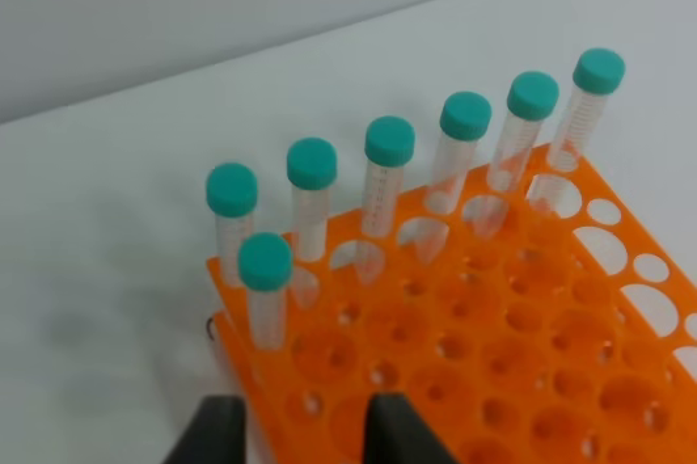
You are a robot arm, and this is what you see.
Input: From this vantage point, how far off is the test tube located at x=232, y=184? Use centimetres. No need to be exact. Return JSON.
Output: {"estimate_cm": 32}
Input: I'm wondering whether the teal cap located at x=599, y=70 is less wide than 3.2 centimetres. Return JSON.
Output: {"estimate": true}
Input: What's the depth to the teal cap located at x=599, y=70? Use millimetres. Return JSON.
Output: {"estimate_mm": 360}
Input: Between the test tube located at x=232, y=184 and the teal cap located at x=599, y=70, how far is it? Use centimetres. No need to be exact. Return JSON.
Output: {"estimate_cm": 18}
